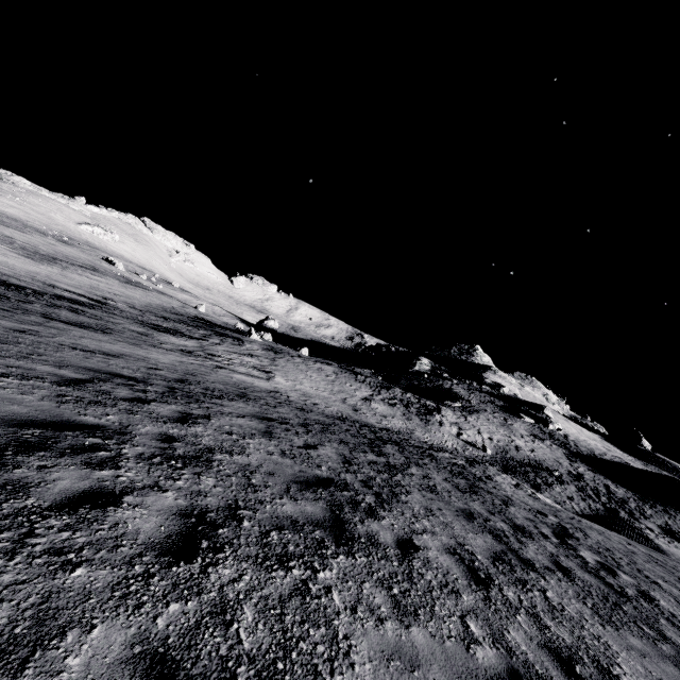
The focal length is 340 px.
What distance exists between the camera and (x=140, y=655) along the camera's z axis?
6.70ft

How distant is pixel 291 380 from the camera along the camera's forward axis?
22.6m

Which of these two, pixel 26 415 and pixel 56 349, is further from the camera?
pixel 56 349

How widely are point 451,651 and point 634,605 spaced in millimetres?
5770

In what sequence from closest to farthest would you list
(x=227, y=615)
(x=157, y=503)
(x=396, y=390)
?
1. (x=227, y=615)
2. (x=157, y=503)
3. (x=396, y=390)

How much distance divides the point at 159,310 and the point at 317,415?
23.7 meters

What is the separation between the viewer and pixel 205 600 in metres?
2.63

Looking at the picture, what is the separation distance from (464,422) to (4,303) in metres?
31.0

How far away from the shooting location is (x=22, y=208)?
68.2 meters

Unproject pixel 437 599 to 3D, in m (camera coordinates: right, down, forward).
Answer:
(1.12, 2.98, 3.90)

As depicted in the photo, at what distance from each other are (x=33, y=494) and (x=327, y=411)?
46.8 ft

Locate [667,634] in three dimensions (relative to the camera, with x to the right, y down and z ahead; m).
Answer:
(5.28, 4.75, 5.48)

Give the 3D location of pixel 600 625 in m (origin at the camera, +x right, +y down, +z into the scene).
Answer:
(3.77, 4.12, 4.91)

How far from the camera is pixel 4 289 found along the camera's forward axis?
13836 mm

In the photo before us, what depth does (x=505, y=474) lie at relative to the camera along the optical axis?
19.9 m

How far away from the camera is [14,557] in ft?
7.77

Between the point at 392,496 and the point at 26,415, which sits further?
the point at 392,496

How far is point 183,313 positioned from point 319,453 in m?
32.7

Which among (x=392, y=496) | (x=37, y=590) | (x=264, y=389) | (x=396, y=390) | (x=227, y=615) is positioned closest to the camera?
(x=37, y=590)

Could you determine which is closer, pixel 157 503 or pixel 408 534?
pixel 157 503

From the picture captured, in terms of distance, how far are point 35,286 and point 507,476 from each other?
27.3m

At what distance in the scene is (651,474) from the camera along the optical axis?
33375 mm

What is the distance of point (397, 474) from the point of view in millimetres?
9461
